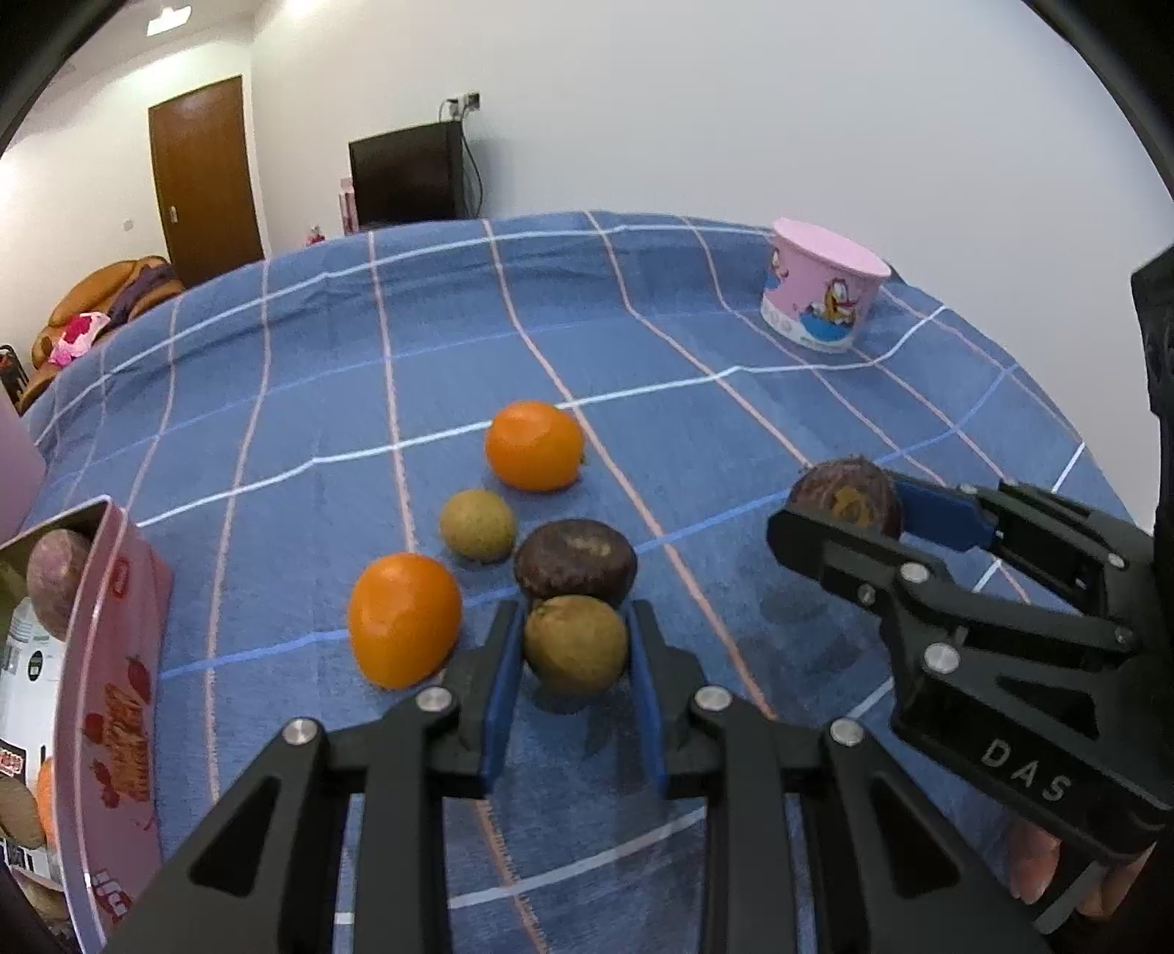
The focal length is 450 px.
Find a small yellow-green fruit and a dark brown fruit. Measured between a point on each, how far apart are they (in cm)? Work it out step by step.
Small yellow-green fruit: at (478, 525), depth ≈ 14.6 cm
Dark brown fruit: at (569, 558), depth ≈ 13.1 cm
Difference in the image plane ≈ 3.1 cm
Depth difference = 14.6 - 13.1 = 1.5 cm
Straight-line distance = √(difference in the image plane² + depth difference²) = √(3.1² + 1.5²) = 3.4 cm
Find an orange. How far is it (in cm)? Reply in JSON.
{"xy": [405, 601], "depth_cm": 11.6}
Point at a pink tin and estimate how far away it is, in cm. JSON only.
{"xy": [825, 279], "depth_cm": 25.7}
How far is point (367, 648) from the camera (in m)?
0.111
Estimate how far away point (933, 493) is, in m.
0.109
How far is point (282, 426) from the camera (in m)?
0.208
